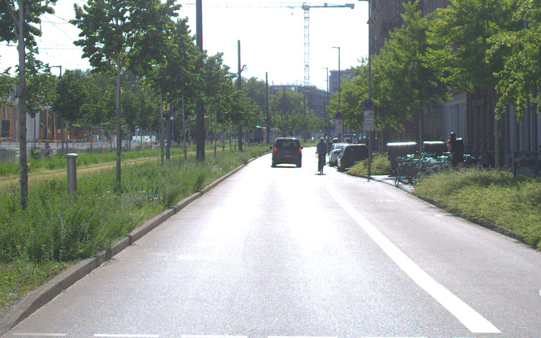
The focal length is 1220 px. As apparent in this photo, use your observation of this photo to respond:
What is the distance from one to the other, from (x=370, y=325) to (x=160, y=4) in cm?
1692

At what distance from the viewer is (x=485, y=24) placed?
3504 cm

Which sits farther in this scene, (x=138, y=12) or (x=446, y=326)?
(x=138, y=12)

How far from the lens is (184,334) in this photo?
983 centimetres

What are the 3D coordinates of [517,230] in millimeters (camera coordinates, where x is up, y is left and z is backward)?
(-1085, -4416, -21692)

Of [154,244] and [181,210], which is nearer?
[154,244]

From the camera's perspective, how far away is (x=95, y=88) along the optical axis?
76694 mm

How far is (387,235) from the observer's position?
68.5ft

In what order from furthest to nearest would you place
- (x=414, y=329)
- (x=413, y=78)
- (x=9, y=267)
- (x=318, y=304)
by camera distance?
(x=413, y=78), (x=9, y=267), (x=318, y=304), (x=414, y=329)

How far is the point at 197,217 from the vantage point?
24.1 m

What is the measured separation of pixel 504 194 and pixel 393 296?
45.8 ft

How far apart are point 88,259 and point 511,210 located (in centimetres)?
1107

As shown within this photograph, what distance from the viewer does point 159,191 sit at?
26038 millimetres

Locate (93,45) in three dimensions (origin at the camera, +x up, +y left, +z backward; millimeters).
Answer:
(2683, 3880, -26659)

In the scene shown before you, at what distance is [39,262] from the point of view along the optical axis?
43.6 feet

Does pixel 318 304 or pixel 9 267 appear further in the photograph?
pixel 9 267

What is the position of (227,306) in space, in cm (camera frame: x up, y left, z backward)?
(-128, 40, -1139)

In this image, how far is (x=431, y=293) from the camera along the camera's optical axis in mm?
12676

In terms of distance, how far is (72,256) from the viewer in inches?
570

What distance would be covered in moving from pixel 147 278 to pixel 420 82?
137ft

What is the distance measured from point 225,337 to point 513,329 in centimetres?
244

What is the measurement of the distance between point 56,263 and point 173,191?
13049 millimetres

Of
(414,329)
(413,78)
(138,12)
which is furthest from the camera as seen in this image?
(413,78)
